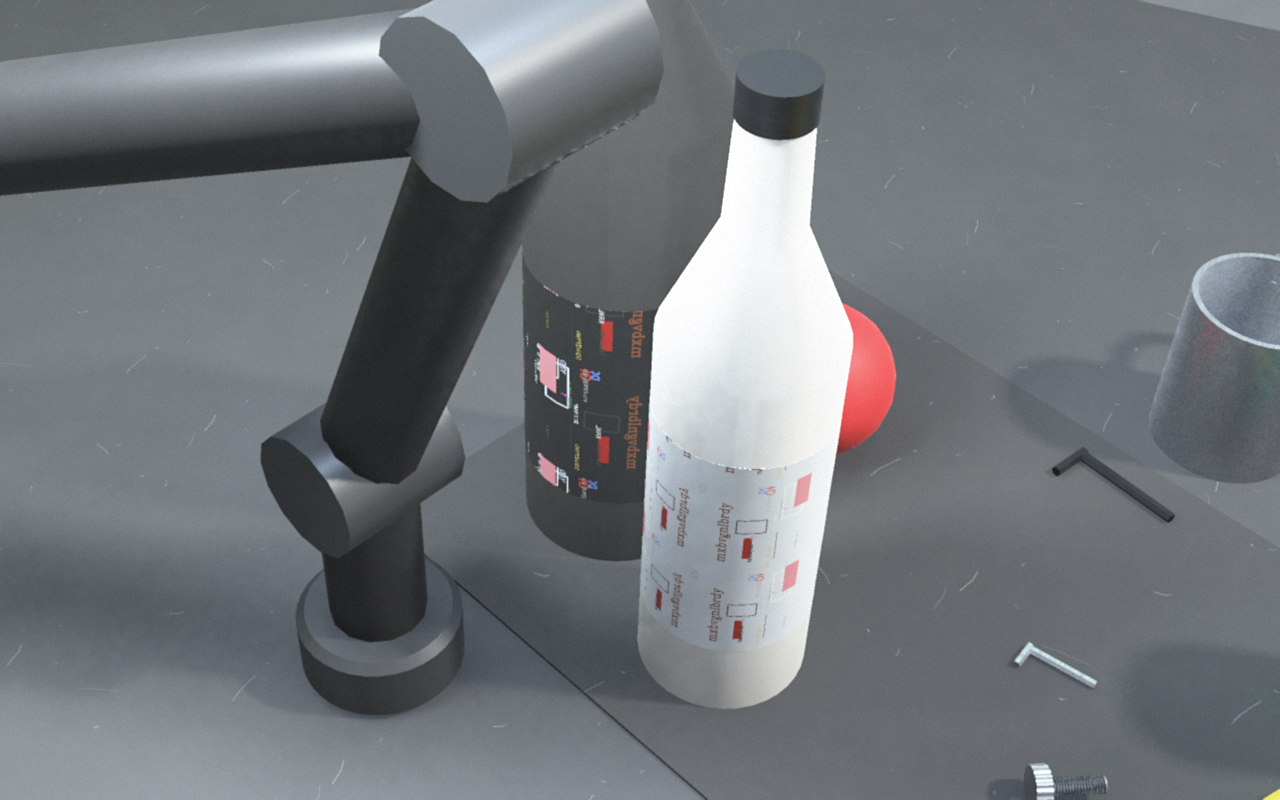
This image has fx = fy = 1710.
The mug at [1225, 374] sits 828 millimetres from the camera.
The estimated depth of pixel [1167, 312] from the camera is 967 millimetres.
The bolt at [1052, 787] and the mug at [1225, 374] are 238 millimetres apart.
